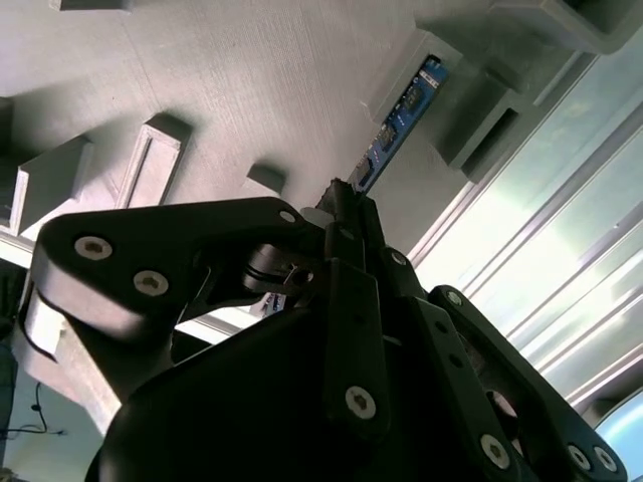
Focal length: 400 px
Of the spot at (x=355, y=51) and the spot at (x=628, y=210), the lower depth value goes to the spot at (x=355, y=51).
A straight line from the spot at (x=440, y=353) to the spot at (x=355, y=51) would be 12.3 centimetres long.
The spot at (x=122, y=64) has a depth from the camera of 16.2 centimetres.
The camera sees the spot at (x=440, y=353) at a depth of 8.5 centimetres.
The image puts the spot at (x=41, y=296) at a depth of 7.3 centimetres.
